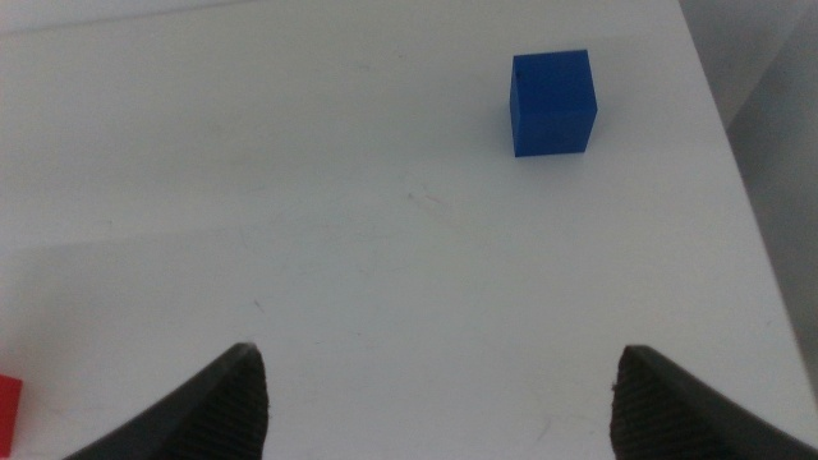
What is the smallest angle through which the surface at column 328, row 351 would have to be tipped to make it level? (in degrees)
0

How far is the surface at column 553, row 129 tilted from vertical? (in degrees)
2

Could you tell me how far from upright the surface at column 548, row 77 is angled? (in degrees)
89

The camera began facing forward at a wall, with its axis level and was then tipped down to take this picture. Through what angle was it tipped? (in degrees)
63

